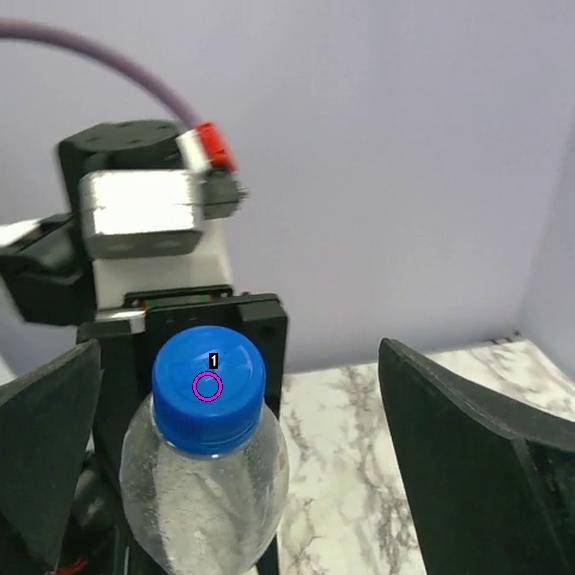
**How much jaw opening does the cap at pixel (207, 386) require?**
Around 28mm

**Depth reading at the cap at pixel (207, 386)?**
Around 117mm

